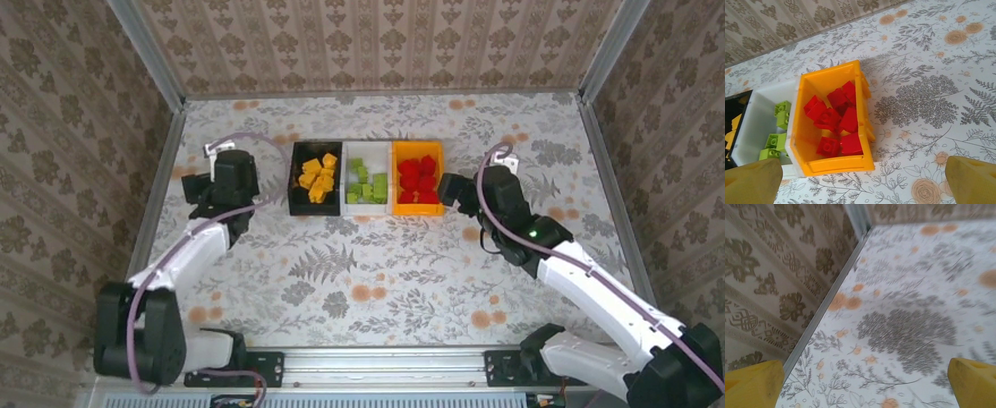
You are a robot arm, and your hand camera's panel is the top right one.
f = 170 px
Operator: Which of the bins at pixel (839, 166) and the bricks at pixel (839, 119) has the smaller distance to the fingertips?
Robot: The bins.
